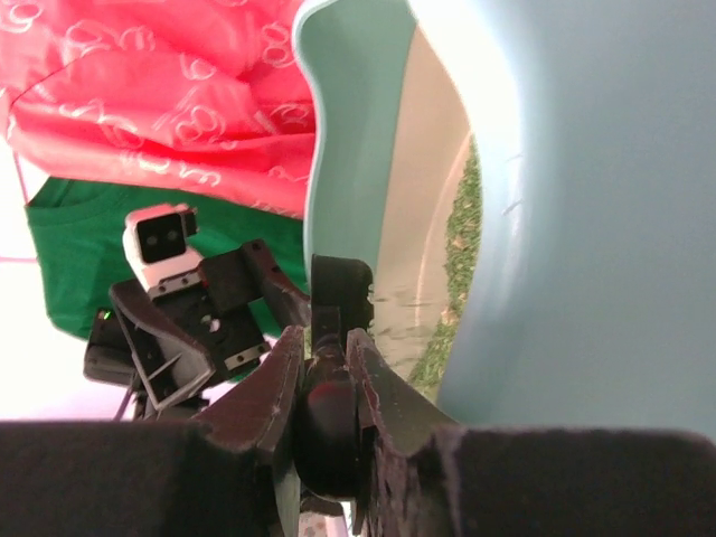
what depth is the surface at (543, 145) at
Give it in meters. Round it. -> Around 0.10 m.
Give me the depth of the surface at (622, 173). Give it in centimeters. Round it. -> Its depth is about 10 cm.
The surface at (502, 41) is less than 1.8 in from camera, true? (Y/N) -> N
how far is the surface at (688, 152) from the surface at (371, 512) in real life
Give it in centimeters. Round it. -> I get 9 cm.
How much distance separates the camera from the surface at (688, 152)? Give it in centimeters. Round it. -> 10 cm, roughly.
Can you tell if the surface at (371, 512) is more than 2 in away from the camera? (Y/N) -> Y
